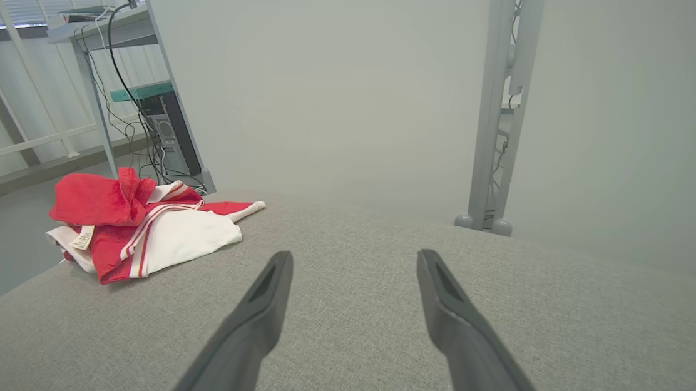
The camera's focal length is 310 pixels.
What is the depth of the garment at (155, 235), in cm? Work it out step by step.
Physical span ~ 22.0 cm
Endpoints: (52, 209), (214, 251)
Apparent span = sqrt((214 - 52)**2 + (251 - 209)**2) = 167 px
Depth = focal length * physical span / apparent span = 310 * 22.0 / 167 = 40.8 cm
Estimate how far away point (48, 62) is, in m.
1.95
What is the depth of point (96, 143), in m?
2.33
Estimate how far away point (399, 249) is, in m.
0.36
